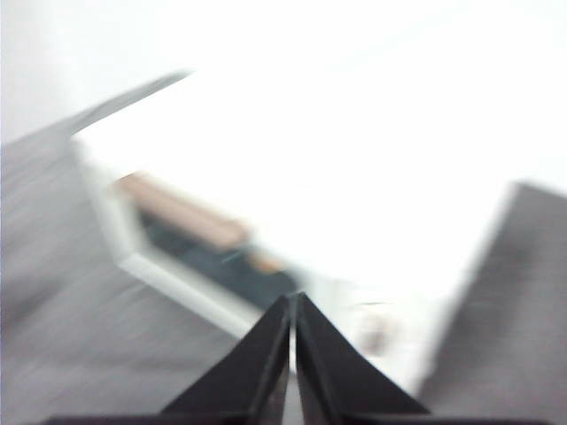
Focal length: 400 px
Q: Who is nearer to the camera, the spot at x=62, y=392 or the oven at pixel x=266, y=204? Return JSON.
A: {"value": "oven at pixel x=266, y=204"}
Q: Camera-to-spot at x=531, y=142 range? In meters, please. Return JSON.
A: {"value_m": 0.602}
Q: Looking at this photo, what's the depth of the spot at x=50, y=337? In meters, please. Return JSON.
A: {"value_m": 0.443}
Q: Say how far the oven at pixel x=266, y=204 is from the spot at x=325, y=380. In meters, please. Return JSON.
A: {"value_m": 0.220}
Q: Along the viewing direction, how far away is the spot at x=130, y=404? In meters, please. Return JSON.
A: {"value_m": 0.387}
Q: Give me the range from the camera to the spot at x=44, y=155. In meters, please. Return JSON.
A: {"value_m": 0.720}
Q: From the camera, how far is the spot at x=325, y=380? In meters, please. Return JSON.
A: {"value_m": 0.076}
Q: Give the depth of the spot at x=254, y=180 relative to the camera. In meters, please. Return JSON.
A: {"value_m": 0.311}
